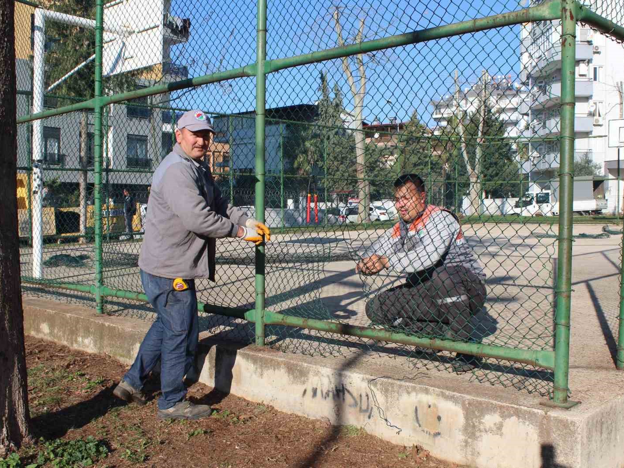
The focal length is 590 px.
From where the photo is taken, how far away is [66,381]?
4.31 meters

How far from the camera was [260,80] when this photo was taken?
392 cm

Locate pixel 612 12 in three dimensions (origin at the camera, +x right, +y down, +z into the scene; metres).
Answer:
(1.67, -1.23, 3.25)

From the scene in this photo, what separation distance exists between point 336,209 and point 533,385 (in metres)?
3.36

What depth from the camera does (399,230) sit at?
405 cm

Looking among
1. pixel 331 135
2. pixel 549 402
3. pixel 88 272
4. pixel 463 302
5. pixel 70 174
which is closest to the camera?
pixel 549 402

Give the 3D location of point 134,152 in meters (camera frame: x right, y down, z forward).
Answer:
(-3.73, -1.72, 12.41)

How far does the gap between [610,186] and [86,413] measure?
3867 centimetres

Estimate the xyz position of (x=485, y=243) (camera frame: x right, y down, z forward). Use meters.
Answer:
(4.27, 0.22, 14.37)

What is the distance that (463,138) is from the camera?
3848 millimetres

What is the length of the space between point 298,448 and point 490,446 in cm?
102

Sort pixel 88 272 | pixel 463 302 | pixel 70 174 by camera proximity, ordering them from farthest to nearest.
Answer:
pixel 70 174, pixel 88 272, pixel 463 302

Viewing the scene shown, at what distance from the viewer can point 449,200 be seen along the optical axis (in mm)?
5531

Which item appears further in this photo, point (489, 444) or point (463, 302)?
point (463, 302)

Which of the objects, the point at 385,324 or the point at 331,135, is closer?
the point at 385,324

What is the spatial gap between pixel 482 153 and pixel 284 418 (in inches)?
102

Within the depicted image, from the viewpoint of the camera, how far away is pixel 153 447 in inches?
129

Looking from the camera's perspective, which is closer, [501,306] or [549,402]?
[549,402]

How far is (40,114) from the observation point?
20.4 ft

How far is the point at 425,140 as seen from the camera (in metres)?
3.96

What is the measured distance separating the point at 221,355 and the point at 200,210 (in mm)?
1178

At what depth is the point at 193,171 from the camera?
139 inches

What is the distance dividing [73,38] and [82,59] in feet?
5.01
